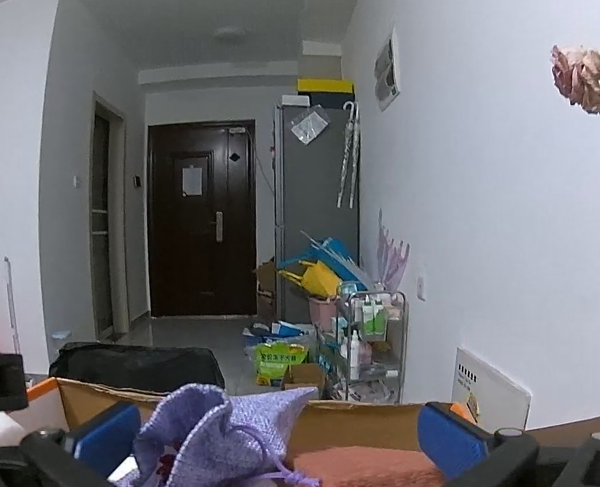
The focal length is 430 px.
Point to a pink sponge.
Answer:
[366, 470]

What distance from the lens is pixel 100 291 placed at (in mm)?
3361

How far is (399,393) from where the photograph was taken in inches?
70.60

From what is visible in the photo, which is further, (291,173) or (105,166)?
(105,166)

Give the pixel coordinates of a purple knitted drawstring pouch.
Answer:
(211, 435)

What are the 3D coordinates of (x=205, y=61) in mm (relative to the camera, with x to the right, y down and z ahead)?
(-953, -1926, 4112)

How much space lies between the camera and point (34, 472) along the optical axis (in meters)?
0.066

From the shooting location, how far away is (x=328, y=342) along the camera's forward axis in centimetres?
221.5

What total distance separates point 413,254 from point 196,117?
3.407 metres

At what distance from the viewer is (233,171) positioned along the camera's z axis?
14.707 ft

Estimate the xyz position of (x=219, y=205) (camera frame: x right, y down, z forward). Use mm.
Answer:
(-851, -417, 4480)

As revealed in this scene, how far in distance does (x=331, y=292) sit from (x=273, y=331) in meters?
0.542

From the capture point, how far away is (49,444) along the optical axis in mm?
72

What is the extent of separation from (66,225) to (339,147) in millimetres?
1926

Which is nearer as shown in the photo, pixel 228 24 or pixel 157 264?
pixel 228 24

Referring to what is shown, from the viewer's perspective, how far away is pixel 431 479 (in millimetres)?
144

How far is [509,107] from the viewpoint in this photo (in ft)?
3.083

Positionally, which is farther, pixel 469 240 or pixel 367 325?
pixel 367 325

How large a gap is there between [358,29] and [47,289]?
2632 mm
